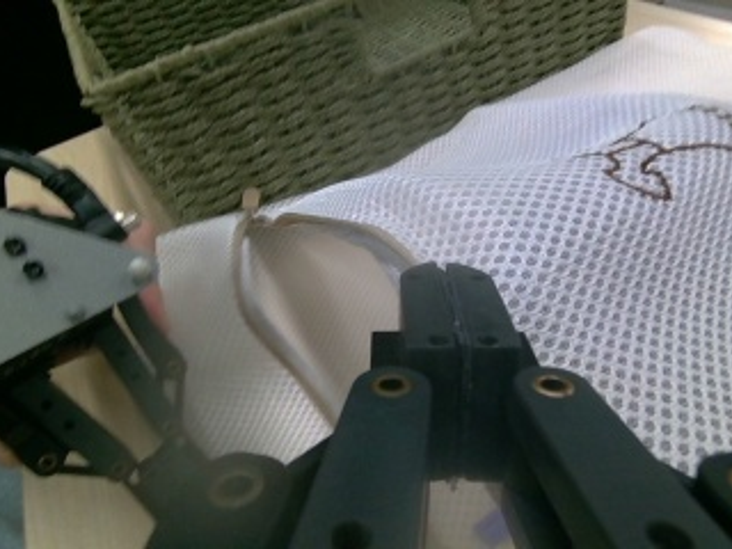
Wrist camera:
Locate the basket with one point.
(312,92)
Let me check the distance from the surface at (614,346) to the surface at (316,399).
approx 4.8 inches
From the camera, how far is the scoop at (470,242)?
No scoop in view, so I can't say.
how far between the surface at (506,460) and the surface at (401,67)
Best guess: 11.3 inches.
